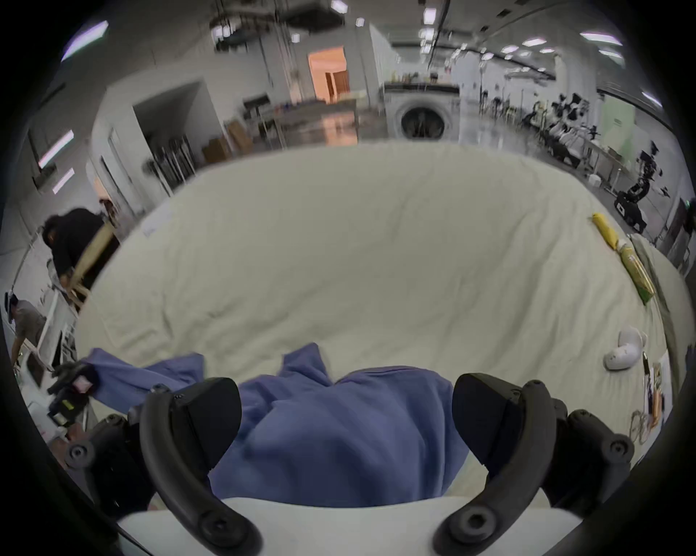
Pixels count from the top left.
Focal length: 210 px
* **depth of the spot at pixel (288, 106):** 50 inches
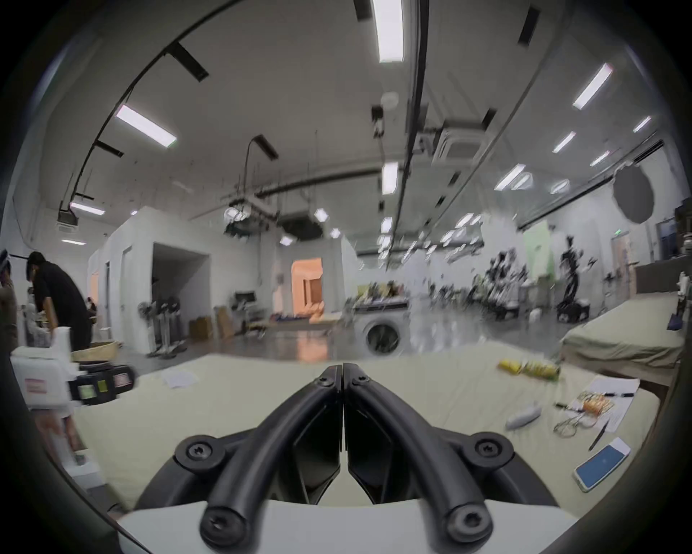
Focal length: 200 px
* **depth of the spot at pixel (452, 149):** 115 inches
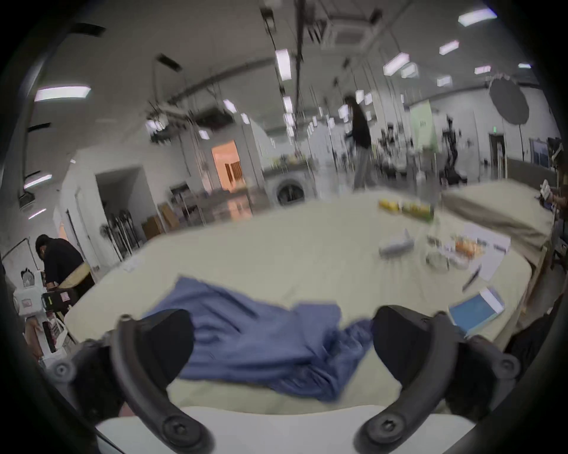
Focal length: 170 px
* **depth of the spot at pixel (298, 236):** 27 inches
